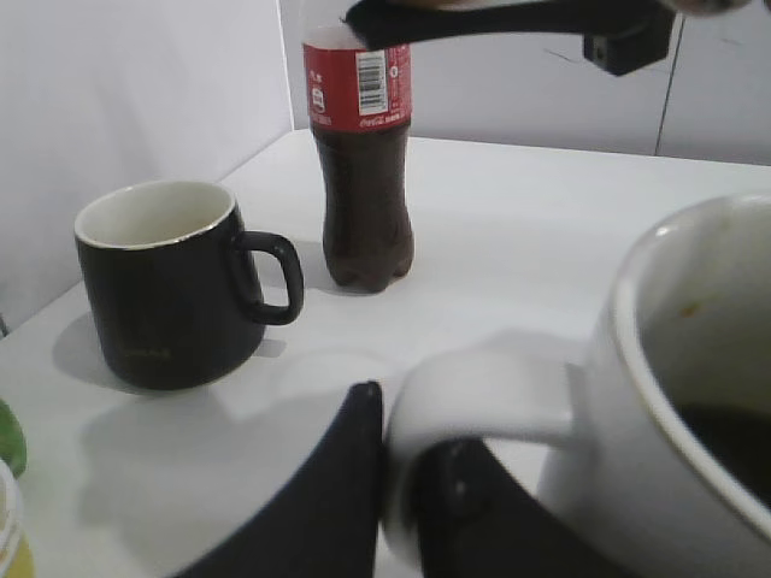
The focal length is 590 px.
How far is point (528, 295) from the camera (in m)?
0.389
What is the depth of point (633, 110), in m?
0.607
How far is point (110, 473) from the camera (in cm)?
27.6
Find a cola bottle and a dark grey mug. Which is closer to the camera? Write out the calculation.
Cola bottle: pixel (363, 169), depth ~ 35.4 cm
Dark grey mug: pixel (170, 283), depth ~ 29.2 cm
Depths: 29.2 < 35.4
Answer: dark grey mug
